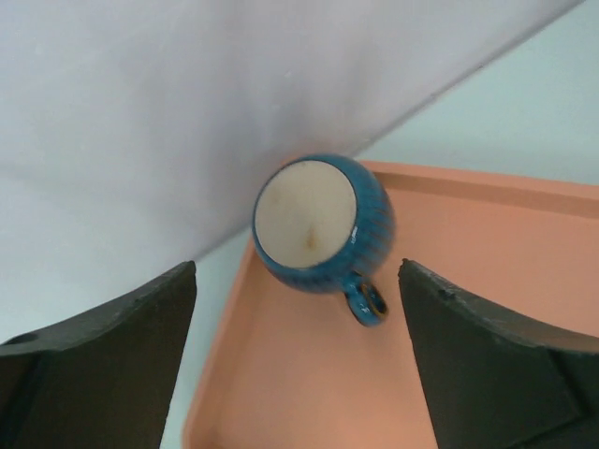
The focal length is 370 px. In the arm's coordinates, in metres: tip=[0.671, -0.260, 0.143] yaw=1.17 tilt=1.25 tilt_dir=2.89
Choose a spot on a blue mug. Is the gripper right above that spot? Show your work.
Blue mug: at (323, 224)
Where the gripper would land: (338, 287)
Offset right in the image ~ 0.000 m
Offset up in the image ~ 0.029 m
Image right, in the arm's axes = (cos(yaw), sin(yaw)) = (cos(1.17), sin(1.17)) = (0.390, 0.921)
Image up, in the arm's axes = (-sin(yaw), cos(yaw)) = (-0.921, 0.390)
Move = offset right * image right + offset up * image up = 0.000 * (0.390, 0.921) + 0.029 * (-0.921, 0.390) = (-0.027, 0.011) m
Goal = tip + move = (0.671, -0.260) + (-0.027, 0.011) = (0.644, -0.249) m
Distance to move = sqrt((-0.027)**2 + 0.011**2) = 0.029 m
Lined up (within 0.02 m)? 0.029 >= 0.02, so no
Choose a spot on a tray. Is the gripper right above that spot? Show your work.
Tray: at (487, 253)
Where the gripper would land: (338, 287)
Offset right in the image ~ 0.076 m
Offset up in the image ~ 0.020 m
Image right, in the arm's axes = (cos(yaw), sin(yaw)) = (cos(1.17), sin(1.17)) = (0.390, 0.921)
Image up, in the arm's axes = (-sin(yaw), cos(yaw)) = (-0.921, 0.390)
Move = offset right * image right + offset up * image up = 0.076 * (0.390, 0.921) + 0.020 * (-0.921, 0.390) = (0.011, 0.078) m
Goal = tip + move = (0.671, -0.260) + (0.011, 0.078) = (0.682, -0.182) m
Distance to move = sqrt(0.011**2 + 0.078**2) = 0.079 m
Lined up (within 0.02 m)? 0.079 >= 0.02, so no
